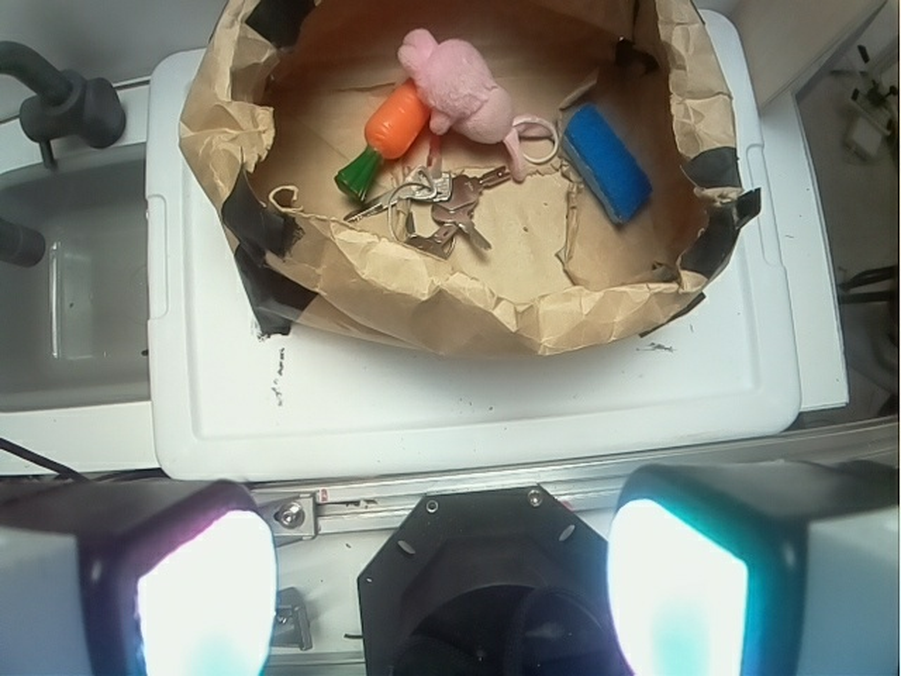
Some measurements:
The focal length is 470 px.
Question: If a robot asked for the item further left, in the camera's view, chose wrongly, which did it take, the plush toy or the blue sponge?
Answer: The blue sponge.

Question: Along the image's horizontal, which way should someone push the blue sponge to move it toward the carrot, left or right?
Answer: Left.

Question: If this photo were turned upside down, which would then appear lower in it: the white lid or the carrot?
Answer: The carrot.

